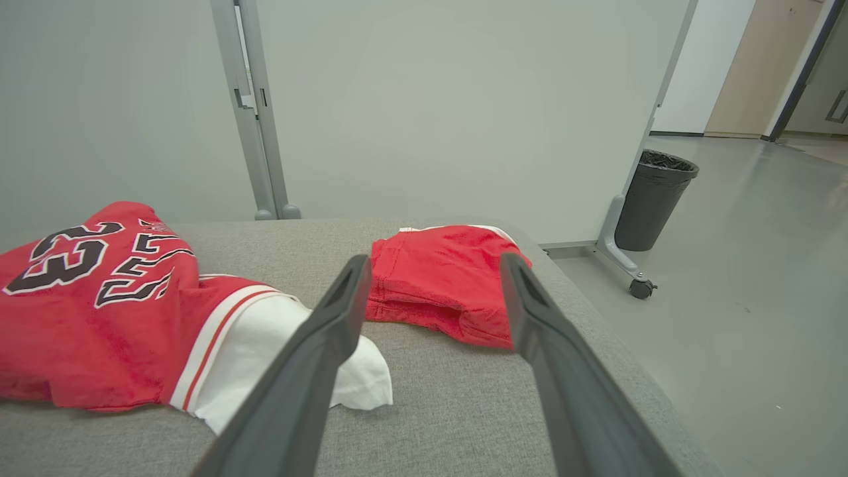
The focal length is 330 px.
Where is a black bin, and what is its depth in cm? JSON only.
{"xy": [664, 174], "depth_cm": 96.6}
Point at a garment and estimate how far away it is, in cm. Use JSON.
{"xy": [437, 292], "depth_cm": 26.9}
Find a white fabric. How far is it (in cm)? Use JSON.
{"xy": [266, 323], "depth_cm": 20.7}
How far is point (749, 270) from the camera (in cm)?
107.0
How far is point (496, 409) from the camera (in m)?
0.229
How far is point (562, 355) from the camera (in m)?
0.071
